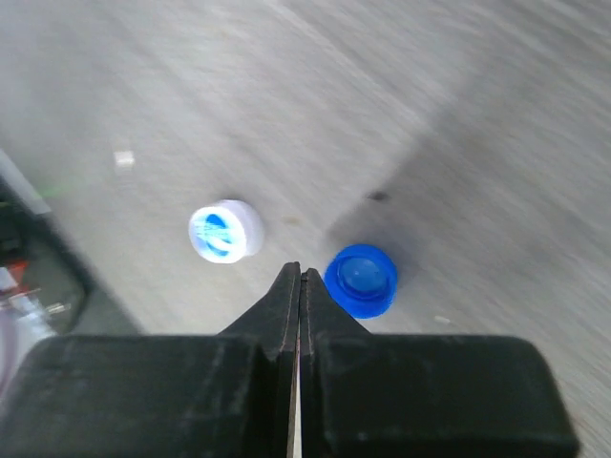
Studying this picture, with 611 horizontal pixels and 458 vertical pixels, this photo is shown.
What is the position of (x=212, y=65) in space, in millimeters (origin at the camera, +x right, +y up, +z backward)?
(-44, 77, -174)

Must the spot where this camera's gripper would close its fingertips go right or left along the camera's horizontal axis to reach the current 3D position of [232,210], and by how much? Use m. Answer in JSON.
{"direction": "left", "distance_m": 0.033}

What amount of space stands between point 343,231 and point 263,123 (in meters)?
0.06

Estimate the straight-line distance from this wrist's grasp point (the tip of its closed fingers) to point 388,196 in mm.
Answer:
47

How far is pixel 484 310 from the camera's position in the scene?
145mm

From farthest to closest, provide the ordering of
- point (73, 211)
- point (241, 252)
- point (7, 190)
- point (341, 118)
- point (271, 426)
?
point (7, 190)
point (73, 211)
point (241, 252)
point (341, 118)
point (271, 426)

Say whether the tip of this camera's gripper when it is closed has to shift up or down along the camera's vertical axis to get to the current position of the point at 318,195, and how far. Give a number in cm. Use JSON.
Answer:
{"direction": "up", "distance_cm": 3.3}

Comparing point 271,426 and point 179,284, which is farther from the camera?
point 179,284

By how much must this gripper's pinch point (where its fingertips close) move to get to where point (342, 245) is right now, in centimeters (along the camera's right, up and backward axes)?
(1.9, 1.0, -1.8)

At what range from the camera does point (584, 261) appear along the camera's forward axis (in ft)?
0.41

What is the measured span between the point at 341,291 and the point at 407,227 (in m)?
0.04

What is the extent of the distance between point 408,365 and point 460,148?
0.12 metres

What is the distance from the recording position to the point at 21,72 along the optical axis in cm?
24.7

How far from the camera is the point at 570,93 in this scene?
0.12m

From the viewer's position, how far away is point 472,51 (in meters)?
0.12

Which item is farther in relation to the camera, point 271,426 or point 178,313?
point 178,313

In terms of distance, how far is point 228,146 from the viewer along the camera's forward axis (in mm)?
183

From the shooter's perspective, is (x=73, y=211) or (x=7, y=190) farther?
(x=7, y=190)

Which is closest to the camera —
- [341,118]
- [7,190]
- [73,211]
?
[341,118]

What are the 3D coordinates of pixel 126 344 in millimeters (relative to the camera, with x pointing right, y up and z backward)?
(-16, -10, -33)

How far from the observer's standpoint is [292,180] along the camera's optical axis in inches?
6.72

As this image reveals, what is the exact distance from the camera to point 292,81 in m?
0.16

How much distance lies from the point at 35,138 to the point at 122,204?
0.09 m

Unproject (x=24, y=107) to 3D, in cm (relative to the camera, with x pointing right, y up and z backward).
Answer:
(-19.6, 8.4, -25.7)

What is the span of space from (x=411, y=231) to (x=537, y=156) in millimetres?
51

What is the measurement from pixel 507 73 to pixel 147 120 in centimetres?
17.4

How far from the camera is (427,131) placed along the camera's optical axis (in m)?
0.14
